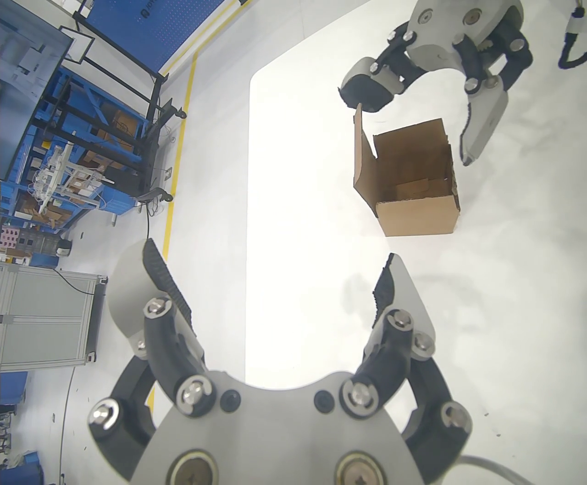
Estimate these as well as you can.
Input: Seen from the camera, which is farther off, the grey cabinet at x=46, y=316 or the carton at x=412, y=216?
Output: The grey cabinet.
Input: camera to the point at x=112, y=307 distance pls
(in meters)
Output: 0.075 m.
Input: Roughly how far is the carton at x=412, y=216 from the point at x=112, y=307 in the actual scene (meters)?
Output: 0.273 m.
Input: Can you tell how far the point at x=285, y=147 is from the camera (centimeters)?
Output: 47.5 cm.
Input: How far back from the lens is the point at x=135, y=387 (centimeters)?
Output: 7.4 cm.
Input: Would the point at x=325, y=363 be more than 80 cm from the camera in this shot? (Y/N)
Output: N.
